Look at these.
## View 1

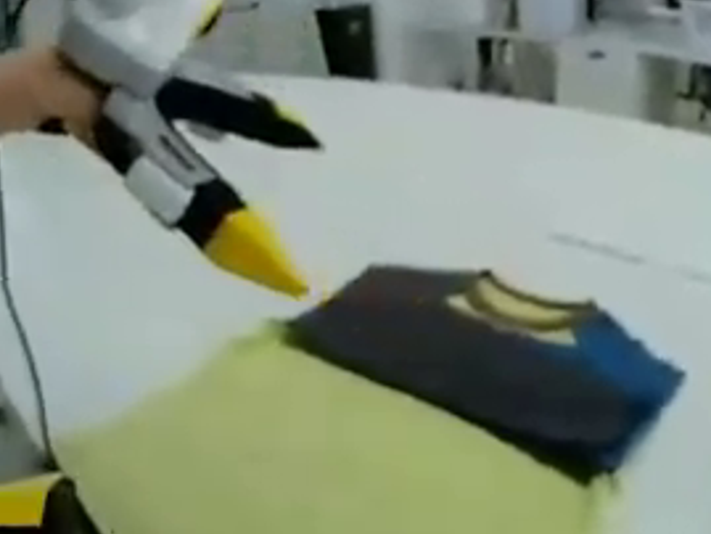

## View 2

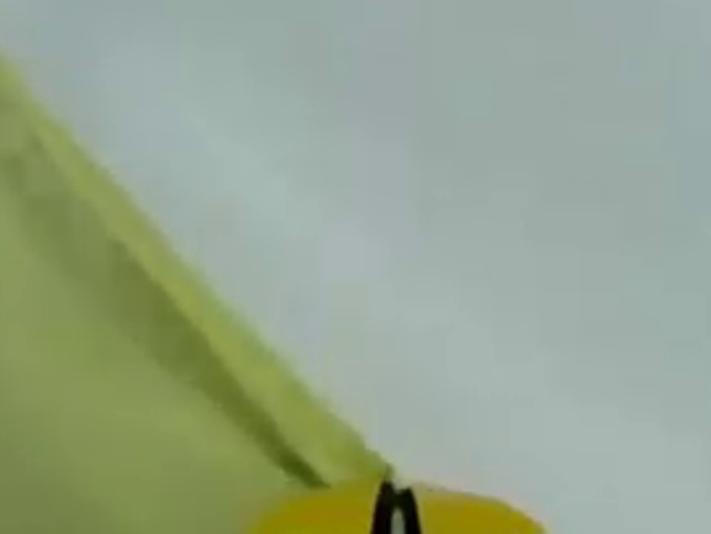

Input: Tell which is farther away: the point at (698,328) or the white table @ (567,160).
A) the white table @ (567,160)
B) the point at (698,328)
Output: A
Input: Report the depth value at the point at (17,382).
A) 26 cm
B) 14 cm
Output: B
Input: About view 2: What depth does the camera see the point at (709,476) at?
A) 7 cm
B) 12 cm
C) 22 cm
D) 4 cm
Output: B
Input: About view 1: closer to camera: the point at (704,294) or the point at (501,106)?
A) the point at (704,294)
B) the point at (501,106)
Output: A
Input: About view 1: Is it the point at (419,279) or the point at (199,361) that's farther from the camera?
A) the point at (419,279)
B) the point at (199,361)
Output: A
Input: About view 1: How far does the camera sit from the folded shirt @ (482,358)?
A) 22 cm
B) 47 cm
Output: B
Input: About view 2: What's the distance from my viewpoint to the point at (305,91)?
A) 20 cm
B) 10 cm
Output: A
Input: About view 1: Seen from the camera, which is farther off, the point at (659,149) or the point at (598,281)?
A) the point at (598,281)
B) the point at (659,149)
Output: B
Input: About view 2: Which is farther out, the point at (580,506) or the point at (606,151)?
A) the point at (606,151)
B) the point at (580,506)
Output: A
